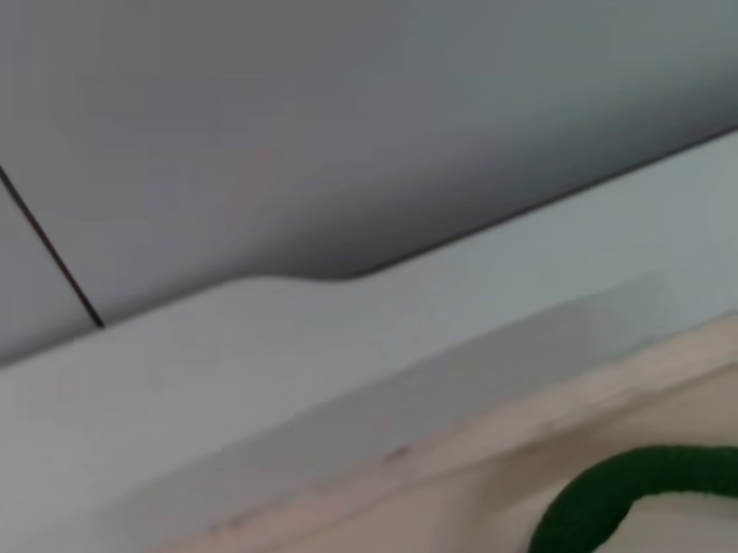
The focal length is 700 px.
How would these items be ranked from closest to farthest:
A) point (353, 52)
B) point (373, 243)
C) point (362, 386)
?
point (353, 52), point (362, 386), point (373, 243)

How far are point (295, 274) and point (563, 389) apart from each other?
0.428 ft

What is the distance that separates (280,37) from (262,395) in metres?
0.138

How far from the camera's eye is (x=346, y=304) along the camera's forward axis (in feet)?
0.989

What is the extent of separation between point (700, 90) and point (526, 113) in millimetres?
108

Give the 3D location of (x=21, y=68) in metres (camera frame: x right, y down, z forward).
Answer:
(-0.097, -0.061, 0.203)

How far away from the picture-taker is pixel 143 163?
0.811 ft

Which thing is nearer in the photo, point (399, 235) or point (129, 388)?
point (129, 388)

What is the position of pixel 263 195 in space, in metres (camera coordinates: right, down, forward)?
(-0.040, -0.034, 0.284)

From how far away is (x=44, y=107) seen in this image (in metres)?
0.216

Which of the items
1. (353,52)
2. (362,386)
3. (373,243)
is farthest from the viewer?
(373,243)

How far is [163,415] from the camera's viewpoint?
0.926 feet

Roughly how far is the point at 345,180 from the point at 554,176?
123 mm

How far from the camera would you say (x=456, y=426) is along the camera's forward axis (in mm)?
279

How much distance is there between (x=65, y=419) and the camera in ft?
0.924

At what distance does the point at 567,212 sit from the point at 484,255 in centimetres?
4.5

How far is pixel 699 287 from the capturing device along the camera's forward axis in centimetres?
30.5

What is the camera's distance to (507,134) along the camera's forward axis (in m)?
0.319

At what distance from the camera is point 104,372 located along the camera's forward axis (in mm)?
289

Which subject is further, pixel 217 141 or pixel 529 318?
pixel 529 318

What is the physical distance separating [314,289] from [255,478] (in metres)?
0.082

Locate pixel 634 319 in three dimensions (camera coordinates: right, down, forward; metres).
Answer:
(0.115, 0.017, 0.299)

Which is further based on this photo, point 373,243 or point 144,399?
point 373,243
